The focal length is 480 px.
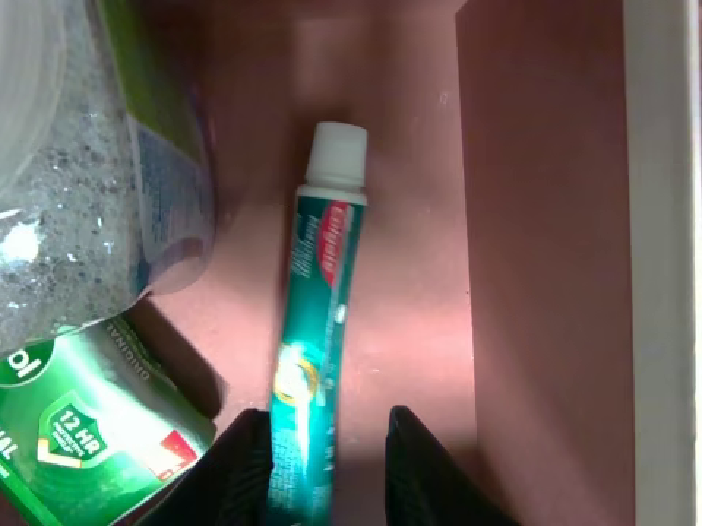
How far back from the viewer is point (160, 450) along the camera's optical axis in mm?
130

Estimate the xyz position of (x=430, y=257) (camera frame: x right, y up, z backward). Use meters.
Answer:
(0.027, 0.002, -0.167)

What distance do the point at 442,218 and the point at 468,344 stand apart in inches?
1.80

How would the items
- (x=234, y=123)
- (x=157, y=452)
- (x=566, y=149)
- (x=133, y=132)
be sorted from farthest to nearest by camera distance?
(x=234, y=123) > (x=157, y=452) > (x=566, y=149) > (x=133, y=132)

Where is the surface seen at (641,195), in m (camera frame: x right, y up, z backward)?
(0.051, 0.012, -0.086)

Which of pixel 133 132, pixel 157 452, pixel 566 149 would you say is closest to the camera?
pixel 133 132

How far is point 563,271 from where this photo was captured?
0.370ft

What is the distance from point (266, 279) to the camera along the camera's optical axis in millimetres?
159

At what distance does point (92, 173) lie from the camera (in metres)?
0.06

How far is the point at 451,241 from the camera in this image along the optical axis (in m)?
0.17

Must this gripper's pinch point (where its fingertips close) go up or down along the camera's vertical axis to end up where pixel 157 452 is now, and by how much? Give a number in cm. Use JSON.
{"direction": "down", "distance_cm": 2.0}

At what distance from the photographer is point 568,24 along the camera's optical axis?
10.0cm

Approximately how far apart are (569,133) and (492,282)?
59 mm

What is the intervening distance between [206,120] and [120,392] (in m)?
0.09

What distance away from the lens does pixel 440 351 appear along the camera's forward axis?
0.17 metres

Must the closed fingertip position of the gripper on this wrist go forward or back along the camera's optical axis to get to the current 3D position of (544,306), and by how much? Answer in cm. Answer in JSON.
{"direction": "forward", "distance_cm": 2.8}

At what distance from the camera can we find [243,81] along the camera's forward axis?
15.3 cm

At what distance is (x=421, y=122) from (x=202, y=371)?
113 millimetres

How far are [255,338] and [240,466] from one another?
0.304 feet

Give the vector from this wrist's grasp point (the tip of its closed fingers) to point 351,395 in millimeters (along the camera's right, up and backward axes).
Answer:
(8, -12, -71)

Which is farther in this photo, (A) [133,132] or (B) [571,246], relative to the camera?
(B) [571,246]

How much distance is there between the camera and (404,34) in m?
0.16

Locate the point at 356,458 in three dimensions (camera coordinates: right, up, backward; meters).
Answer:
(0.002, -0.069, -0.168)

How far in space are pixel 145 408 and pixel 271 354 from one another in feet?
0.15

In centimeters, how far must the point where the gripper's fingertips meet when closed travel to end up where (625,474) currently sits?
6.3

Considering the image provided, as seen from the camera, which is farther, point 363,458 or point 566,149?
point 363,458

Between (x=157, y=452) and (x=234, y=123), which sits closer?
(x=157, y=452)
